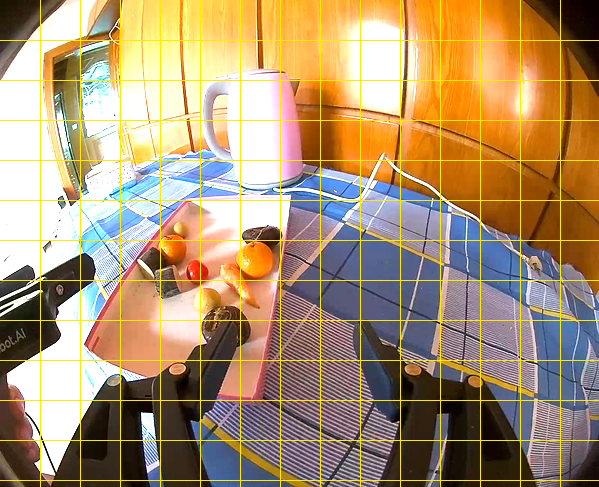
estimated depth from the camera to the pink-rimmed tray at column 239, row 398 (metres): 0.13
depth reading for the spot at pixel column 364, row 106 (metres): 0.41
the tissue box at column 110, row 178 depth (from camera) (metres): 0.51
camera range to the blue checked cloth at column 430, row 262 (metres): 0.28
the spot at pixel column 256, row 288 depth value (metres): 0.24
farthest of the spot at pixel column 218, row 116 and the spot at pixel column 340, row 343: spot at pixel column 218, row 116
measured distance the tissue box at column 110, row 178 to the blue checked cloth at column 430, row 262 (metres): 0.83
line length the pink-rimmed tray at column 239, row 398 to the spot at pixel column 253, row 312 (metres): 0.10
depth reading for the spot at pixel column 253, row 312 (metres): 0.22
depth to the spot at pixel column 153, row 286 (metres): 0.25
